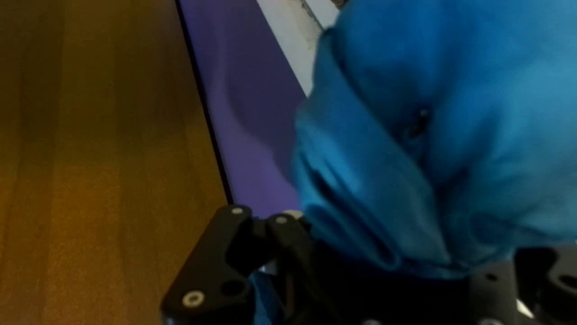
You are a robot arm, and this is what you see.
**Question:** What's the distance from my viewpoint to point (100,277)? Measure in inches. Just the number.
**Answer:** 17.7

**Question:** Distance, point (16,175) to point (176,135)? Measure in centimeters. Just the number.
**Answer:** 26.0

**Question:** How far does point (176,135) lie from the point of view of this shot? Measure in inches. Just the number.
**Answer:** 26.2

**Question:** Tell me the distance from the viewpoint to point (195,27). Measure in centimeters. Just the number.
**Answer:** 86.7

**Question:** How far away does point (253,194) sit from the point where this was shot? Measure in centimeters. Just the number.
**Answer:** 53.6

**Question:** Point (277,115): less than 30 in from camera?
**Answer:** yep

